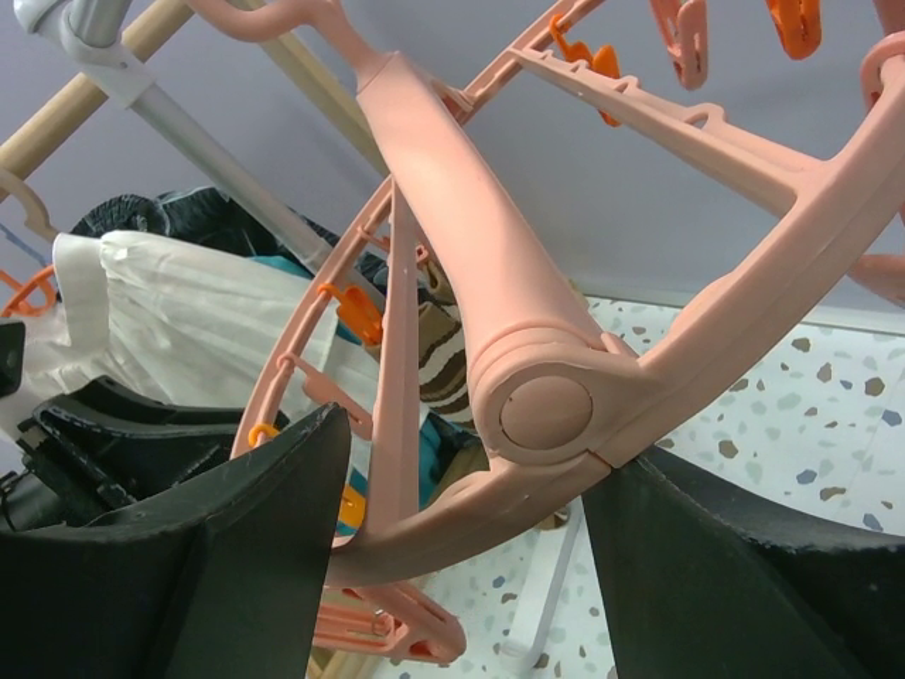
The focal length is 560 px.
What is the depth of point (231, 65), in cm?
64.7
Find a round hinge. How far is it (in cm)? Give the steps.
Location: (550, 408)
Edge pixels: (501, 413), (590, 413)
Span in pixels = 590 - 501 = 89 px
True span ≈ 1.6 cm
Distance from the camera = focal length * true span / span in pixels = 560 * 1.6 / 89 = 10.1 cm
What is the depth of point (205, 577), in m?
0.069
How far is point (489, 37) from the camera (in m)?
0.538
